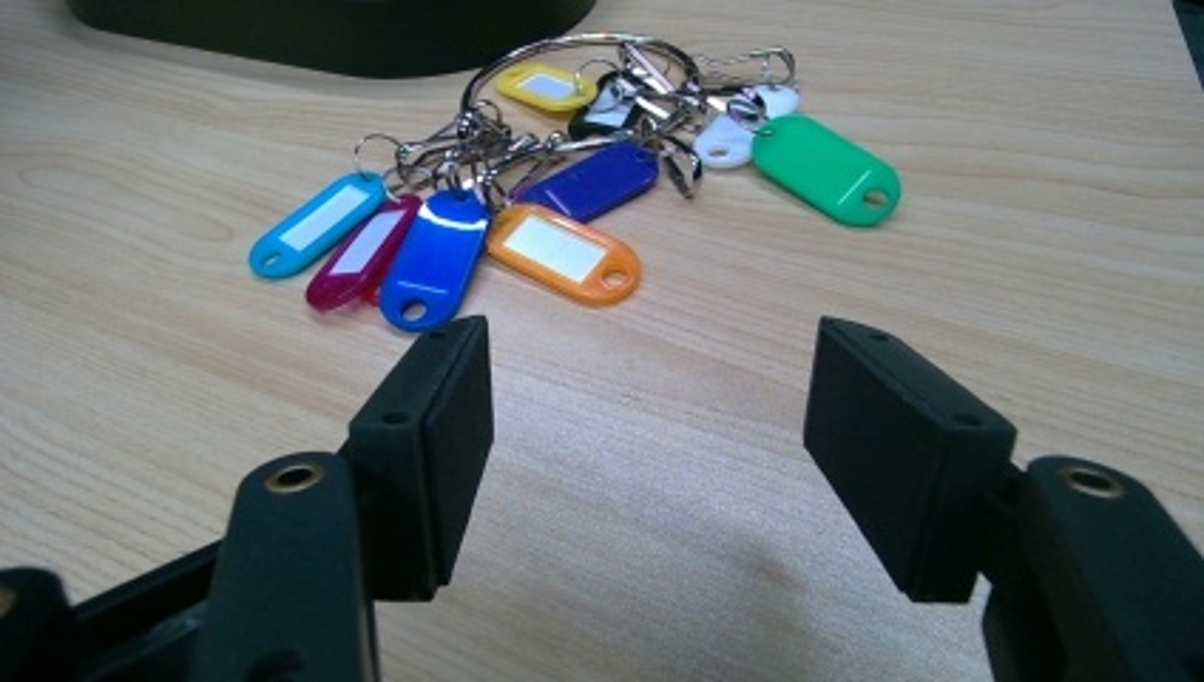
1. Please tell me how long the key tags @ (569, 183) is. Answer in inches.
~1.5 inches
